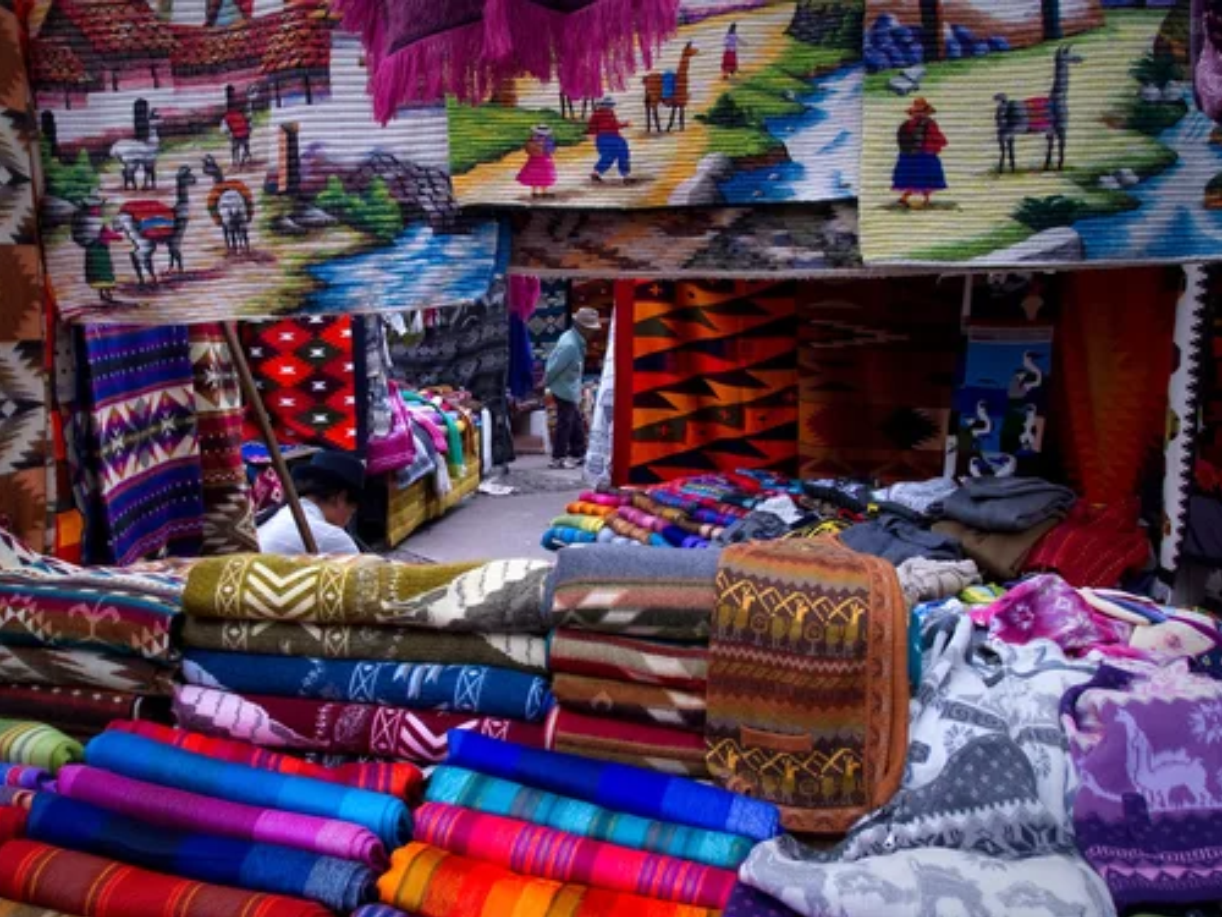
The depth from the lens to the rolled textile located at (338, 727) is 1879 millimeters.
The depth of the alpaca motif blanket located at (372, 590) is 1895 millimeters.
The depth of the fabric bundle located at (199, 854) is 1690 millimeters.
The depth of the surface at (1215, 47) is 1577 millimeters.
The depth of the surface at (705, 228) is 2143 millimeters.
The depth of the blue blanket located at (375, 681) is 1884 millimeters.
